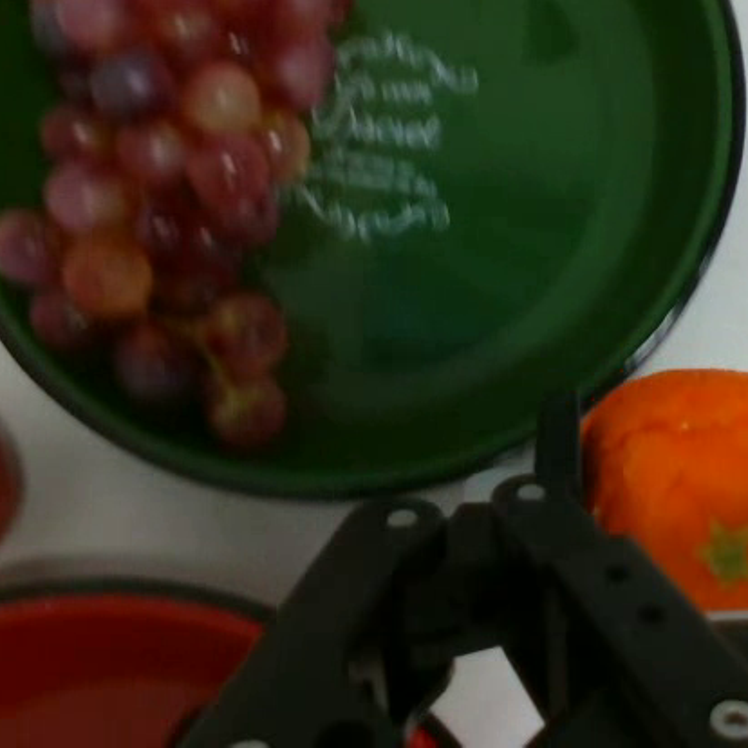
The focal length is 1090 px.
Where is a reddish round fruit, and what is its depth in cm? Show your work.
Position in the image: (109, 279)
Endpoints: (107, 233), (107, 318)
Span in the image = 318 - 233 = 85 px
Physical span ≈ 2.2 cm
Depth = focal length × physical span / span in the image = 1090 × 2.2 / 85 = 28.2 cm
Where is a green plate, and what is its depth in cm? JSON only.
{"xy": [503, 224], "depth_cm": 32.3}
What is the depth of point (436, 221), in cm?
32.4
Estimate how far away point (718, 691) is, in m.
0.095
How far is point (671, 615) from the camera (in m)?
0.107
